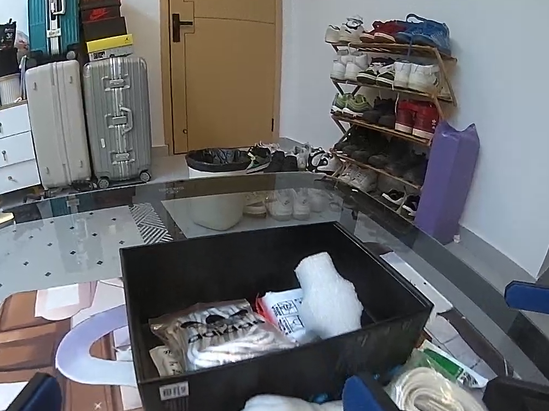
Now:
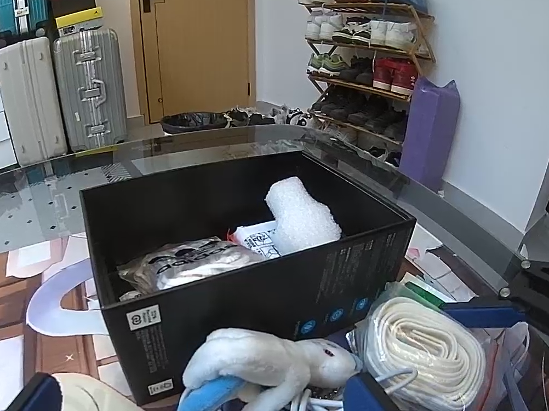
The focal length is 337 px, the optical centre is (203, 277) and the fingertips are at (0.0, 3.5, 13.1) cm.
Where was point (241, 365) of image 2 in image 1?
out of view
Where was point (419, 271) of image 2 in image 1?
[429, 335]
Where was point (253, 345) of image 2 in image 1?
[290, 410]
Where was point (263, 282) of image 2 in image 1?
[287, 365]
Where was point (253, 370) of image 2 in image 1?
out of view
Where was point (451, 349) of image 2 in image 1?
out of view
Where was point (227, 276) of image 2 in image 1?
[252, 360]
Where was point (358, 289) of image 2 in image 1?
[374, 366]
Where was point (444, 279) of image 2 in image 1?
[451, 344]
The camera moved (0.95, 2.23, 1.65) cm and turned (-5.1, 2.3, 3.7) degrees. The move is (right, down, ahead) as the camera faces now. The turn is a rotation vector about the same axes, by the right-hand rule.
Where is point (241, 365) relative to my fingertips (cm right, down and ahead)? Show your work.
In image 1: out of view, so can't triangulate
Depth by eye: about 12.4 cm
Right of the camera = (x - centre x) * depth / focal length = (241 - 203) * 12.4 / 337 = 1.4 cm
Down from the camera = (y - centre y) * depth / focal length = (365 - 277) * 12.4 / 337 = 3.2 cm
From the fingertips = (right, down, depth) - fingertips = (1.4, 3.2, 12.4) - (0.0, 3.5, 13.1) = (1.4, -0.3, -0.7) cm
Is that point where the fingertips would close? yes
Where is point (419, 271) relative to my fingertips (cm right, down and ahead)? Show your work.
In image 1: (429, 335)
Lens distortion: too large to triangulate
Depth by eye: about 24.7 cm
Right of the camera: about 18.6 cm
Down from the camera: about -0.5 cm
From the fingertips = (right, down, depth) - fingertips = (18.6, -0.5, 24.7) - (0.0, 3.5, 13.1) = (18.6, -4.0, 11.6) cm
Is that point where the fingertips would close? no
